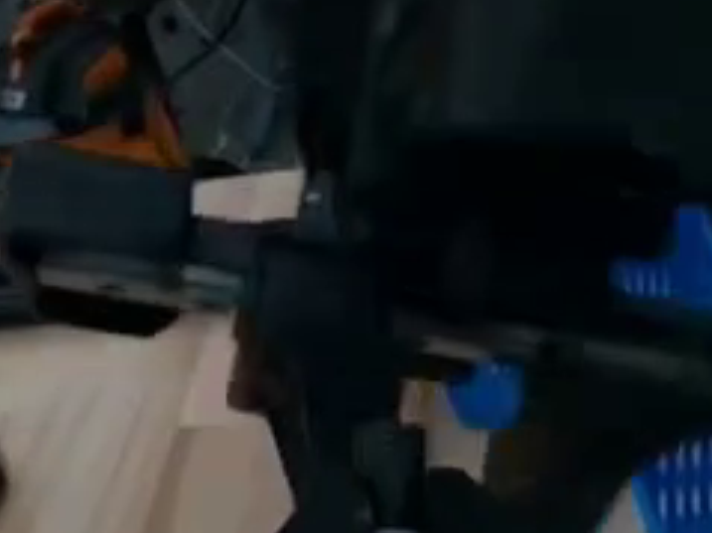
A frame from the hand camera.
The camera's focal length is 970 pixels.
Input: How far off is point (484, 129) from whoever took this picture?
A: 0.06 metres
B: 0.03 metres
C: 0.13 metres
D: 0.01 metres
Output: C
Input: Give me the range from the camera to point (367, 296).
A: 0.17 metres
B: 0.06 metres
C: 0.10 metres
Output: A
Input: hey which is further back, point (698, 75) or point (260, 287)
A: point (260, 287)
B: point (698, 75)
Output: A
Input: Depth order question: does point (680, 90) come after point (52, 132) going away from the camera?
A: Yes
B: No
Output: B
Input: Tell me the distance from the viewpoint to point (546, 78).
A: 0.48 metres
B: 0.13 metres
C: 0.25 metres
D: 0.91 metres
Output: B
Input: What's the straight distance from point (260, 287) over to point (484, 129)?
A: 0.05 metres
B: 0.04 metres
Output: A
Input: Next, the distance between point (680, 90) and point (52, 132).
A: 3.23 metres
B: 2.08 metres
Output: B
